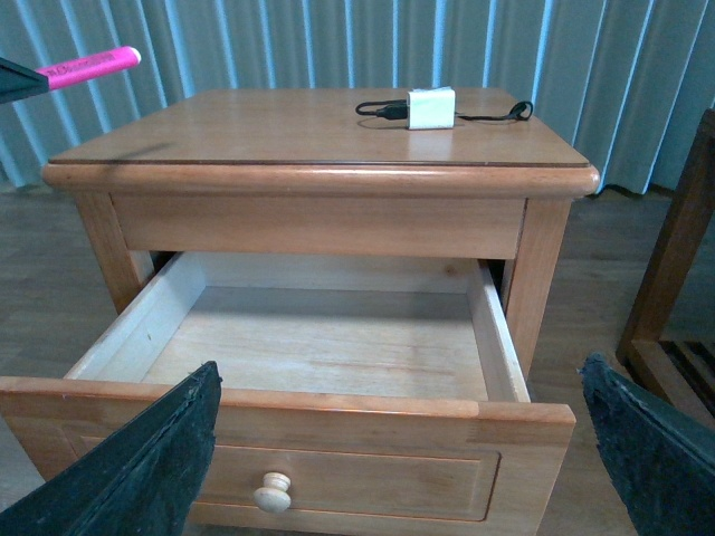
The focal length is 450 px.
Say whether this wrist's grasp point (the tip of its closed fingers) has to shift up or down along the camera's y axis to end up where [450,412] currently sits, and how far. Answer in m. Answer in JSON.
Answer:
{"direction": "down", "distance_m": 0.058}

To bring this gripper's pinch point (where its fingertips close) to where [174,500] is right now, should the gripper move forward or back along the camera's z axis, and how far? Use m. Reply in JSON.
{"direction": "back", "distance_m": 0.020}

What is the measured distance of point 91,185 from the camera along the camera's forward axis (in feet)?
1.291

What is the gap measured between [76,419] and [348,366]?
0.230 m

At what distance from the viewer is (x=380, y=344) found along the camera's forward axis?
18.28 inches

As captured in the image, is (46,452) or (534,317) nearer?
(46,452)

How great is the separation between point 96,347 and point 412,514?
27.9cm

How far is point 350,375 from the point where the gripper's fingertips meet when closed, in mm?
337

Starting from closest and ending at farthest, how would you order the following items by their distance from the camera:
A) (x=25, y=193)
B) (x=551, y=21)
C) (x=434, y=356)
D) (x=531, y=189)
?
(x=531, y=189) < (x=434, y=356) < (x=551, y=21) < (x=25, y=193)

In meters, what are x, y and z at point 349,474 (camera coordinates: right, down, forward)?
(-0.006, 0.132, 0.292)

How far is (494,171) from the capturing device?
1.188 feet

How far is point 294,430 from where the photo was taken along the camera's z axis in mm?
275

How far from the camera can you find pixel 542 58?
1.404 m

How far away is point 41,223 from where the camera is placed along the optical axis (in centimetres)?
144.3

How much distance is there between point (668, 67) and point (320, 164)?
4.951 feet

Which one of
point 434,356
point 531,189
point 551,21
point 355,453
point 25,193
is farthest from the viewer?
point 25,193

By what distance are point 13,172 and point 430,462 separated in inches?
79.64

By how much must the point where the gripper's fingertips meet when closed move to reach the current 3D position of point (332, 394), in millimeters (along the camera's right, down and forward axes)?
(-24, 52, 172)

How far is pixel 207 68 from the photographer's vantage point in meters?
1.427

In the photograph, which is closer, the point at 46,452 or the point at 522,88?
the point at 46,452

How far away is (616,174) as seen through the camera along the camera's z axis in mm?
1614

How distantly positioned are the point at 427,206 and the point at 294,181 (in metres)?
0.115

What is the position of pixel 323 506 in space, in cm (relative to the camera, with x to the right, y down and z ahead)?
(-2.5, 16.6, 31.4)

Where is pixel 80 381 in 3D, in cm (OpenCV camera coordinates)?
(-18.2, 7.1, 28.9)

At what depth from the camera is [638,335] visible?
2.790 ft

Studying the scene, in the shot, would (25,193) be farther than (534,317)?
Yes

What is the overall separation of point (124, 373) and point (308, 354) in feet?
0.557
